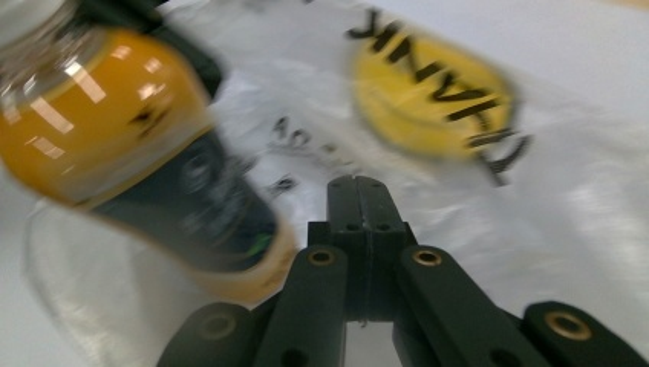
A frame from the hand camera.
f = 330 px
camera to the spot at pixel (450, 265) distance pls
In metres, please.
0.068
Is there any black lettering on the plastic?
Yes, there is black lettering on it.
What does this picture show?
A dark gripper is held over a whitish plastic bag with a yellow circle and black lettering, next to a bottle with an orange and dark label or contents.
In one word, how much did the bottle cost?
Unknown
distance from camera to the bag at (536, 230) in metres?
0.177
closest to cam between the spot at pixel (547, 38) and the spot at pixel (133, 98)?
spot at pixel (133, 98)
